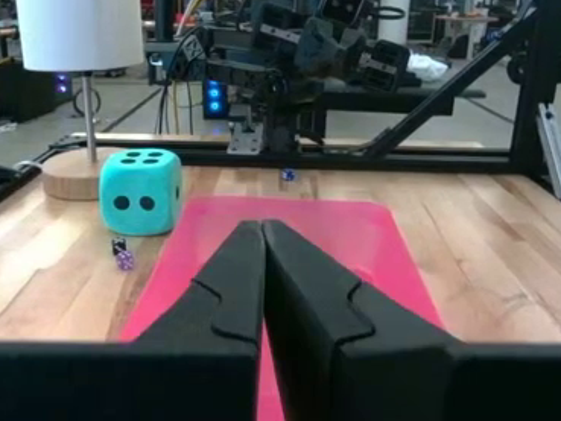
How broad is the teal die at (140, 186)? The breadth of the teal die at (140, 186) is about 9.0 cm.
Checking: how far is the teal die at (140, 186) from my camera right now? From the lens, the teal die at (140, 186) is about 52.9 cm away.
